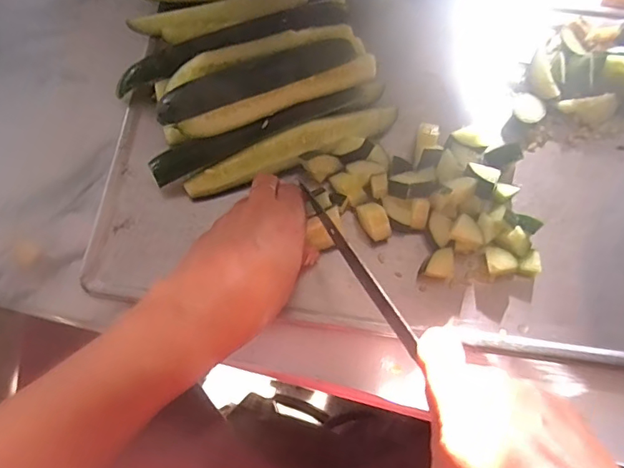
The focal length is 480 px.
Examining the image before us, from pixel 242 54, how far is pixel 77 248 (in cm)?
19.5

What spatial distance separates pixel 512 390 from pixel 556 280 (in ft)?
0.535

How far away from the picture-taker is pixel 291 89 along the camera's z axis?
367 mm

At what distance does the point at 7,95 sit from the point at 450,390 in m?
0.415

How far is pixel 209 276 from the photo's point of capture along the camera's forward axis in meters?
0.266

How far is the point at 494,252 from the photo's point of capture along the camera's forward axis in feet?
1.187

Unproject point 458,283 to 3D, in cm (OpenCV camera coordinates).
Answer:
(11.0, 3.7, 36.8)

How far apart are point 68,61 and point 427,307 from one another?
36.7cm

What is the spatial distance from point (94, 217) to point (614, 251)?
0.405 meters

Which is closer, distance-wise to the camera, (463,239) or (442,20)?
(463,239)

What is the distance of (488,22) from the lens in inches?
18.57

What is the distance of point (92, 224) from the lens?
0.363 metres

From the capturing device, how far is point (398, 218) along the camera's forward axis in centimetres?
37.1

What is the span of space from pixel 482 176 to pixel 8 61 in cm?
41.1

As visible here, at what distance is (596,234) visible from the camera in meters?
0.390

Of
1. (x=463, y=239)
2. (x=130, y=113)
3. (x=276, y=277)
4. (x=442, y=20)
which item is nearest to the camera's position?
(x=276, y=277)

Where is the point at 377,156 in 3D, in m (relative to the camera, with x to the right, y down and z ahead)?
(0.052, -0.061, 0.383)

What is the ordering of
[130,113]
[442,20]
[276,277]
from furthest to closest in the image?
1. [442,20]
2. [130,113]
3. [276,277]

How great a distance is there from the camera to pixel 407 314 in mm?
352

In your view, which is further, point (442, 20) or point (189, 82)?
point (442, 20)

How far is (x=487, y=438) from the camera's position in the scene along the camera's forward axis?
0.221m

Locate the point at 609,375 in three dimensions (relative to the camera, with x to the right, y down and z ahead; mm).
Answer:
(211, 101, 352)

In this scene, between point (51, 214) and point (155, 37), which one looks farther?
point (155, 37)
